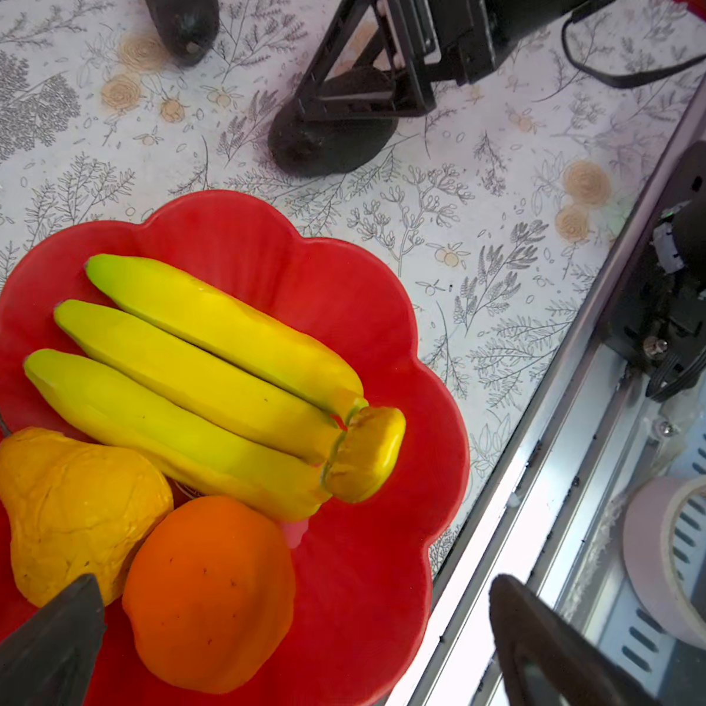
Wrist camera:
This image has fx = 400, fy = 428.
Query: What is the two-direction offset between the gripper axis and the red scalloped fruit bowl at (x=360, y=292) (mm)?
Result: The in-plane displacement from the gripper axis to the red scalloped fruit bowl at (x=360, y=292) amounts to 30 millimetres to the right and 20 millimetres up.
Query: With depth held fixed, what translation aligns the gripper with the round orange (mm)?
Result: Pointing the fingers straight at the round orange calls for a shift of 38 millimetres to the left and 55 millimetres down.
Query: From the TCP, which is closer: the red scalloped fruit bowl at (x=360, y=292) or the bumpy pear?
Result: Comparing the red scalloped fruit bowl with the bumpy pear, the fingertips are nearer to the bumpy pear.
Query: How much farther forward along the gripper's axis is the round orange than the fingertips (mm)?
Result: The gripper's remaining advance to be level with the round orange is 35 millimetres.
